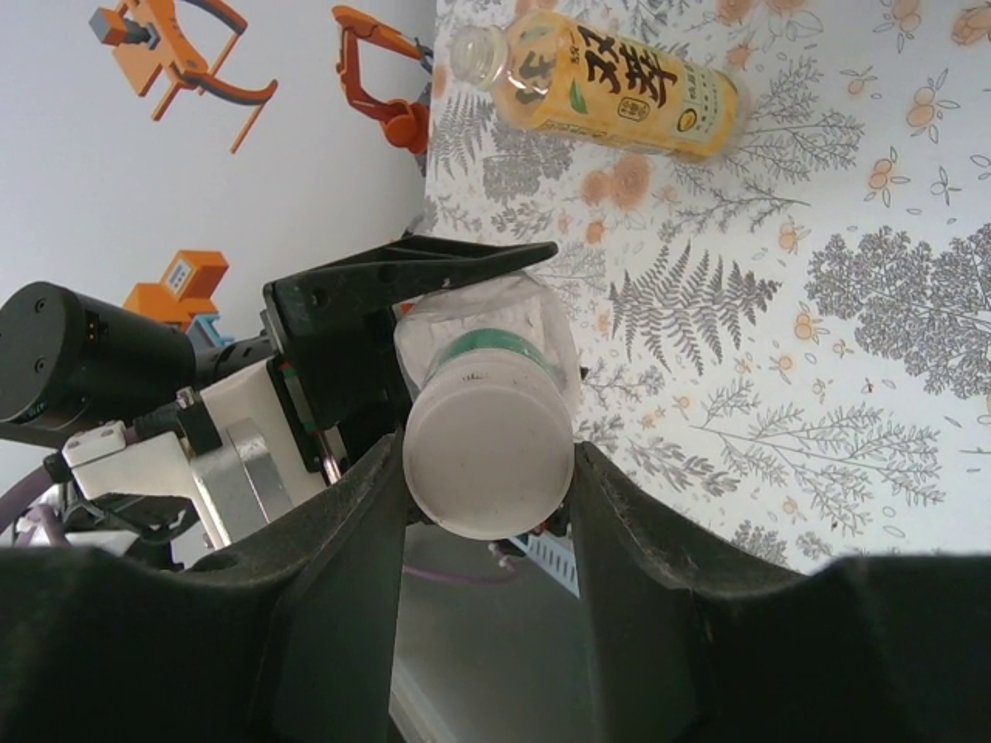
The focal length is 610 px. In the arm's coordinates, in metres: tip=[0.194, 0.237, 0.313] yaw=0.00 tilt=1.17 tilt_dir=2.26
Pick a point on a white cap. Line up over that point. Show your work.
White cap: at (485, 465)
Going straight down, the gripper lands at: (977, 382)
Error right in the image ≈ 0.013 m (as if seen from straight overhead; perspective puts the point's pixel left of the landing spot)
Error up in the image ≈ -0.001 m
Image right, in the arm's axes = (cos(yaw), sin(yaw)) = (cos(0.00), sin(0.00)) = (1.000, 0.000)
Image up, in the arm's axes = (-sin(yaw), cos(yaw)) = (0.000, 1.000)
Move = error right × image right + error up × image up = 0.013 × (1.000, 0.000) + (-0.001) × (0.000, 1.000) = (0.013, -0.001) m
New position = tip + move = (0.194, 0.237) + (0.013, -0.001) = (0.207, 0.236) m
Distance to move = √(0.013² + (-0.001)²) = 0.013 m
Already lined up (within 0.02 m)? 0.013 < 0.02, so yes
